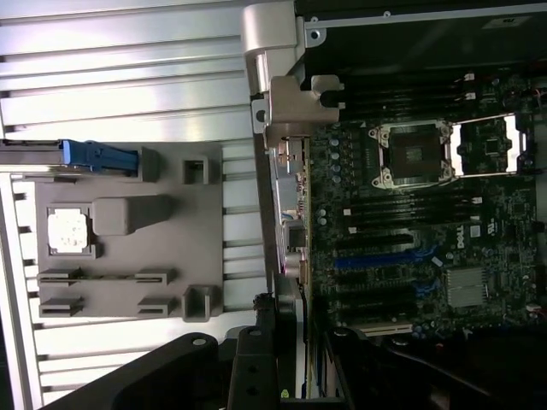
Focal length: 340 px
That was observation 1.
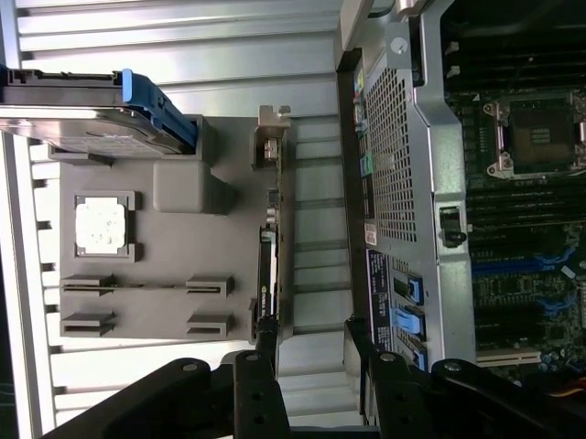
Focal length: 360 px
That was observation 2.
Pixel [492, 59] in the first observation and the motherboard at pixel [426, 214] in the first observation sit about 7.1 inches from each other.
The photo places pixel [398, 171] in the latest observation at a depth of 8.7 inches.
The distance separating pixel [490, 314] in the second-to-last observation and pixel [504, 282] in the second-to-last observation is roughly 1.7 inches.
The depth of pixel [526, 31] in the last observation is 12.5 inches.
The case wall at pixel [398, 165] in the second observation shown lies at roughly 8.7 inches from the camera.
